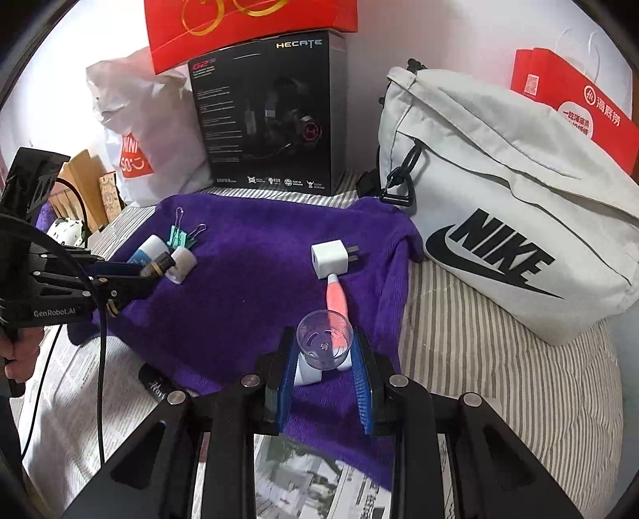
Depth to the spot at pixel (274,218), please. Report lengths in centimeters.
27.7 cm
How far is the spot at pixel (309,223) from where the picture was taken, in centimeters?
26.7 cm
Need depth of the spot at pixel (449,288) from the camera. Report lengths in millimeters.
229 mm
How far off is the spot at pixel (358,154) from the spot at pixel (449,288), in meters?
0.263 m
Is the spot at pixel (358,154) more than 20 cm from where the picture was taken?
Yes
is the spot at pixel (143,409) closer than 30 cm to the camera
Yes
